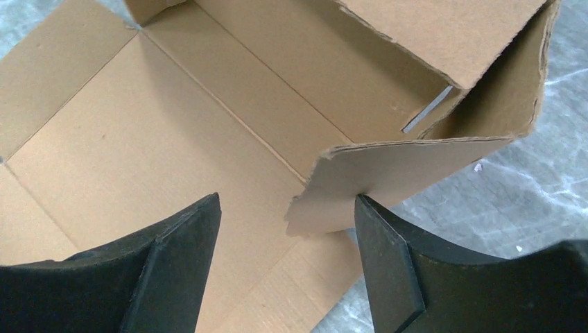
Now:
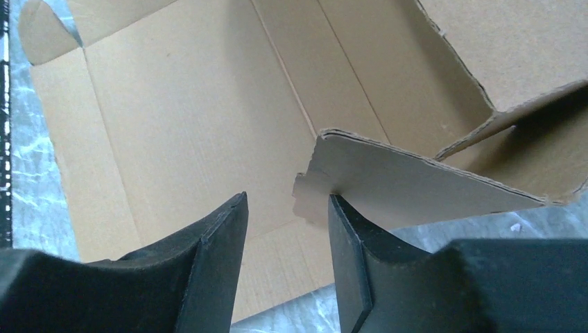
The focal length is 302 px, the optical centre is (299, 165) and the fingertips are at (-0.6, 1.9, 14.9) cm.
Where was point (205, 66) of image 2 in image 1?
[147, 133]
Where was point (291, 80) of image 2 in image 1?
[237, 116]
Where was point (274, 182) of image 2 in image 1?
[261, 216]
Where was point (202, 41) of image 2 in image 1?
[134, 110]
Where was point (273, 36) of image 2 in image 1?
[203, 81]
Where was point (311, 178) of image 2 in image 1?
[309, 197]
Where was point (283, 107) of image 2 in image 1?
[241, 144]
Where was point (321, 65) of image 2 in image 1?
[259, 92]
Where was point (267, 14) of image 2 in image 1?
[189, 63]
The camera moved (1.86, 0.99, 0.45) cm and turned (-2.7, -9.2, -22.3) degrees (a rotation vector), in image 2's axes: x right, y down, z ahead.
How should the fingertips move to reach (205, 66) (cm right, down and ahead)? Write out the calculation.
In image 1: (147, 133)
Lens distortion: small
With the camera's turn undone = (147, 133) rotated by (2.7, 9.2, 22.3) degrees = (226, 77)
Shift in x = 226 - 205 = 21 px
Pixels from centre = 226 - 299 = -73 px
Depth = (focal length * move right - pixels from centre * move ahead) / shift = (302 * 1.86 - (-73) * 0.45) / 21 = (561.72 - (-32.85)) / 21 = 594.57 / 21 = 28.3 cm
Right of the camera = (x - centre x) * depth / focal length = (205 - 299) * 28.3 / 302 = -8.8 cm
Down from the camera = (y - centre y) * depth / focal length = (66 - 165) * 28.3 / 302 = -9.3 cm
From the fingertips = (right, down, depth) - fingertips = (-8.8, -9.3, 28.3) - (-0.6, 1.9, 14.9) = (-8.2, -11.2, 13.4) cm
Between the fingers? no
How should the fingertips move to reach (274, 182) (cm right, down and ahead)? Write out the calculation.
In image 1: (261, 216)
Lens distortion: small
With the camera's turn undone = (261, 216) rotated by (2.7, 9.2, 22.3) degrees = (295, 193)
Shift in x = 295 - 274 = 21 px
Pixels from centre = 295 - 299 = -4 px
Depth = (focal length * move right - pixels from centre * move ahead) / shift = (302 * 1.86 - (-4) * 0.45) / 21 = (561.72 - (-1.8)) / 21 = 563.52 / 21 = 26.8 cm
Right of the camera = (x - centre x) * depth / focal length = (274 - 299) * 26.8 / 302 = -2.2 cm
Down from the camera = (y - centre y) * depth / focal length = (182 - 165) * 26.8 / 302 = 1.5 cm
From the fingertips = (right, down, depth) - fingertips = (-2.2, 1.5, 26.8) - (-0.6, 1.9, 14.9) = (-1.6, -0.4, 11.9) cm
Between the fingers? no
